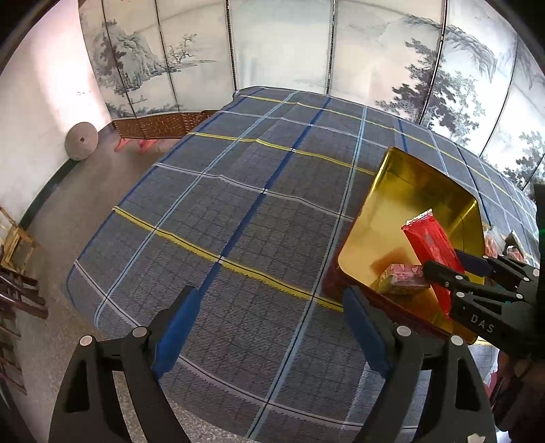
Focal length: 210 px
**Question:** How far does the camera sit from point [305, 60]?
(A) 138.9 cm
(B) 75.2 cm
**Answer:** (B)

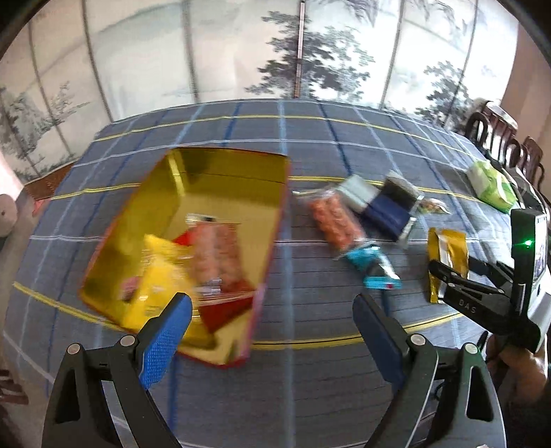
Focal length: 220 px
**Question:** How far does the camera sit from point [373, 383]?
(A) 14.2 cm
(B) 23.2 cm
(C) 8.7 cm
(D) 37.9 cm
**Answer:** (A)

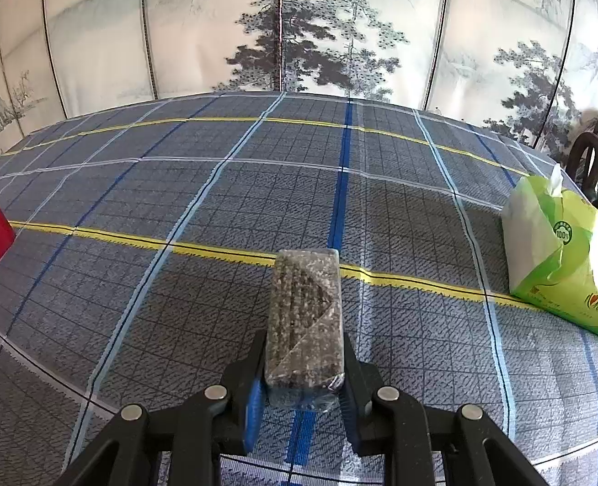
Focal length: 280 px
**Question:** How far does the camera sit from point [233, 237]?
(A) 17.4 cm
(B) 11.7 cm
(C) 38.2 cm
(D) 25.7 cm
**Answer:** (A)

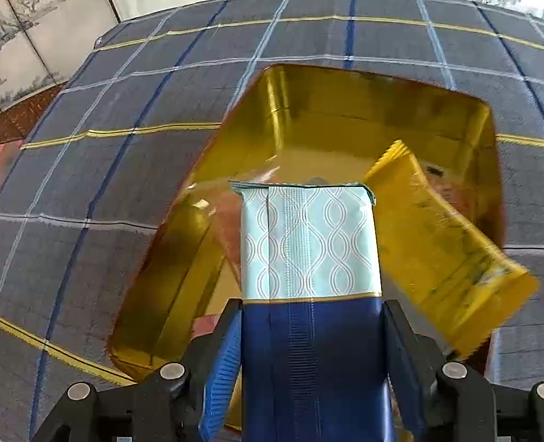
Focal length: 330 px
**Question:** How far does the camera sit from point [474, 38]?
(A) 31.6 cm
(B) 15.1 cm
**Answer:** (A)

